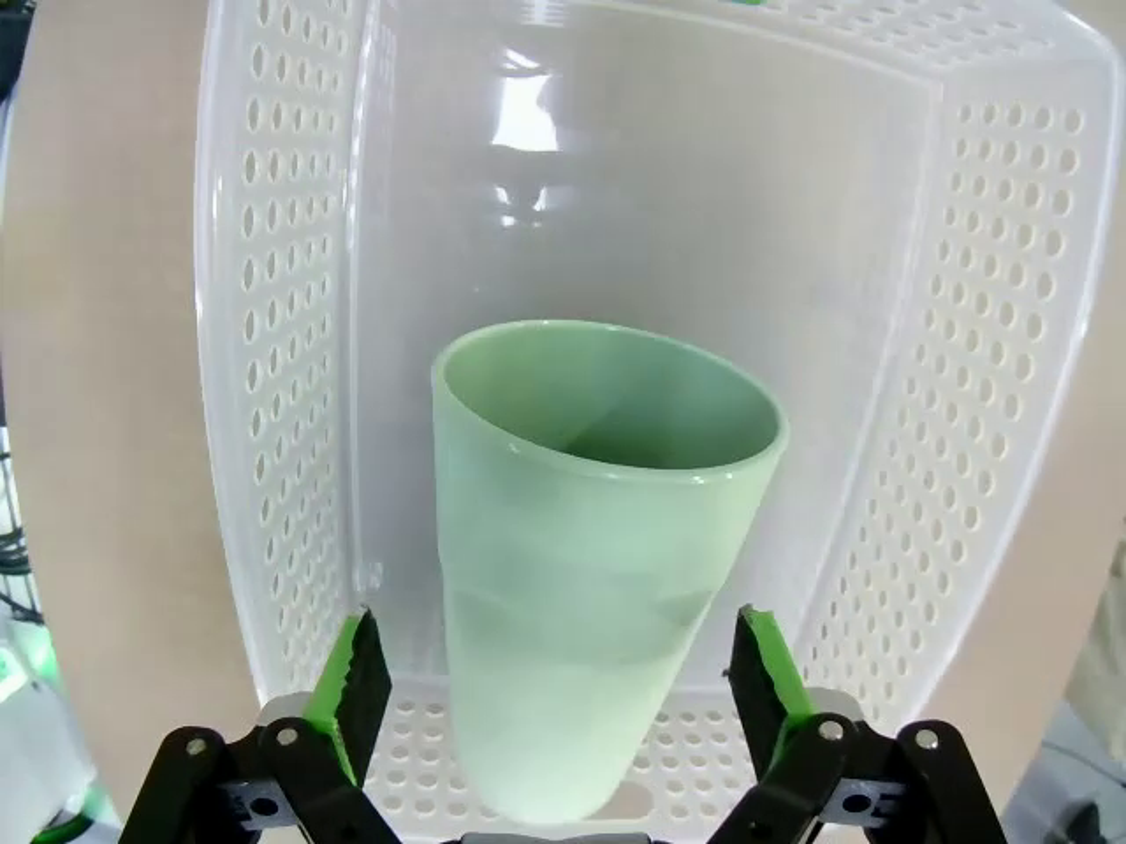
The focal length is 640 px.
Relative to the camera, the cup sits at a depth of 127mm.
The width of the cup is 72mm.
